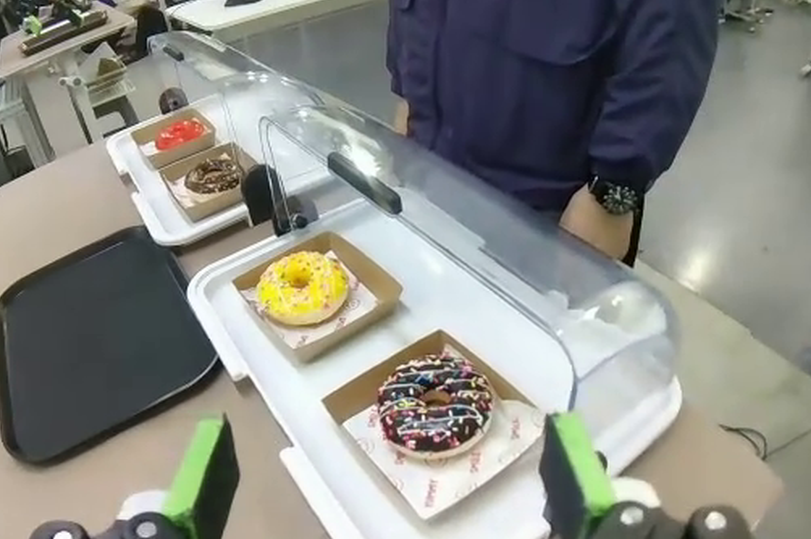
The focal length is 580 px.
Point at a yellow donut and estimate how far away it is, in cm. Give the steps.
Pixel: (302, 288)
Opposite edges: (257, 288), (348, 288)
Size in the image = 348 - 257 = 91 px
Physical size ~ 9.5 cm
Distance from the camera = focal length * physical size / size in the image = 580 * 9.5 / 91 = 60.5 cm
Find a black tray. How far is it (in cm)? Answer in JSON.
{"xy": [100, 341], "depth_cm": 61.7}
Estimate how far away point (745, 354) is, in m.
1.332
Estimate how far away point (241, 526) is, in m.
0.418
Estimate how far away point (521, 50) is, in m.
0.594
